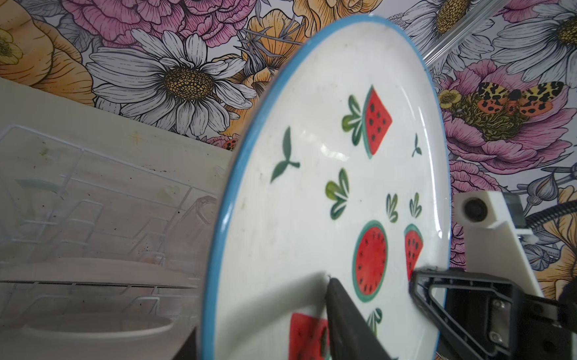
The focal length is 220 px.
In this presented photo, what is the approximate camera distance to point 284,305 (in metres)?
0.087

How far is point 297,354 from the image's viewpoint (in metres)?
0.093

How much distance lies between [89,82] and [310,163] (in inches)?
21.35

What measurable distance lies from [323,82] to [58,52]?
20.58 inches

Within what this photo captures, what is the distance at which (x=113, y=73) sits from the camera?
16.51 inches

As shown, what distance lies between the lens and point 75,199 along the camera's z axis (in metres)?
0.331

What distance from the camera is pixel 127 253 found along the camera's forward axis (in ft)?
1.130

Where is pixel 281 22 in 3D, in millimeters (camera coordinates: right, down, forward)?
(-16, -325, 471)

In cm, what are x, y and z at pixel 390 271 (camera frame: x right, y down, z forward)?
(6.5, 5.5, 14.8)

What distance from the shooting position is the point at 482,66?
643mm

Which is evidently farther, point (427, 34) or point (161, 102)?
point (427, 34)

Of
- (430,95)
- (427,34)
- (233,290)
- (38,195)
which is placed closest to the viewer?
(233,290)

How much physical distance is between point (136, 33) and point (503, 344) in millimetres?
597

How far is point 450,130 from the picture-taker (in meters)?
0.675

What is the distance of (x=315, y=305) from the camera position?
99 millimetres

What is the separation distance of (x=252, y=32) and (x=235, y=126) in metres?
0.255

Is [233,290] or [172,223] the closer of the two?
[233,290]

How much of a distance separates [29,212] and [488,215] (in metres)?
0.526

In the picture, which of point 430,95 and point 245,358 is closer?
point 245,358

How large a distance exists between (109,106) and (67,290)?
35.7cm

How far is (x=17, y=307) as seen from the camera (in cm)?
24.1

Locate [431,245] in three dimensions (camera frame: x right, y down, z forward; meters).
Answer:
(0.119, 0.051, 0.192)

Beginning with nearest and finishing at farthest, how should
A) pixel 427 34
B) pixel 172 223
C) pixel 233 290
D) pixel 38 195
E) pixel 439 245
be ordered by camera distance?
pixel 233 290 → pixel 439 245 → pixel 38 195 → pixel 172 223 → pixel 427 34
